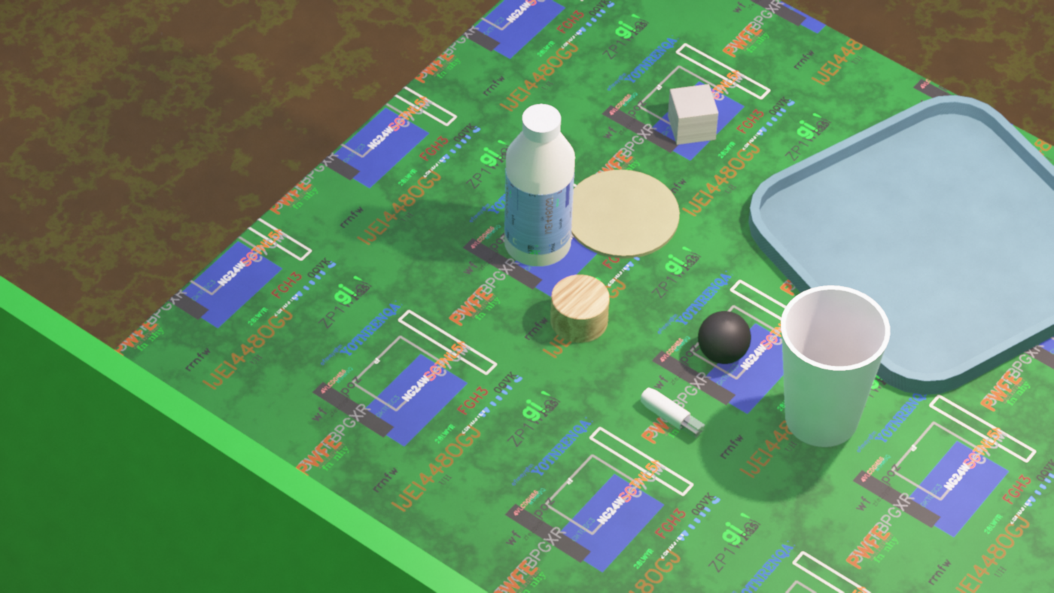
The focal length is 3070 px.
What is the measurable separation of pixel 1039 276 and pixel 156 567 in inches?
31.03

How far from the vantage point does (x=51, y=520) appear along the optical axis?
7.456 feet

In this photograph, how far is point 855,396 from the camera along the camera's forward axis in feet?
7.751

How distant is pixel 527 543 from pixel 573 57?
520 mm

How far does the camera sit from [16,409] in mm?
2188

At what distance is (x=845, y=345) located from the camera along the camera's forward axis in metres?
2.409

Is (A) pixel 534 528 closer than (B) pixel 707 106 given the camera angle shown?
Yes

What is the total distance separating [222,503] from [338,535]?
0.116 m

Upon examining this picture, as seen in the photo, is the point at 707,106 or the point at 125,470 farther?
the point at 707,106

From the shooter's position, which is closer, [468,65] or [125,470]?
[125,470]

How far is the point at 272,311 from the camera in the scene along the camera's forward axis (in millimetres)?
2494

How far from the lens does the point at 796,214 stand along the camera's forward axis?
256.8 cm

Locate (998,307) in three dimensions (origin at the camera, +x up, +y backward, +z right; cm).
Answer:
(-0.9, -250.7, 38.5)

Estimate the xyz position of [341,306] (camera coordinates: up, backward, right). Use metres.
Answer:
(-0.008, -2.498, -0.151)

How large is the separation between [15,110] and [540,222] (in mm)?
1459

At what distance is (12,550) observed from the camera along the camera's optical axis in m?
2.357

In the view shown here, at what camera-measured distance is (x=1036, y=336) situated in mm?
2474
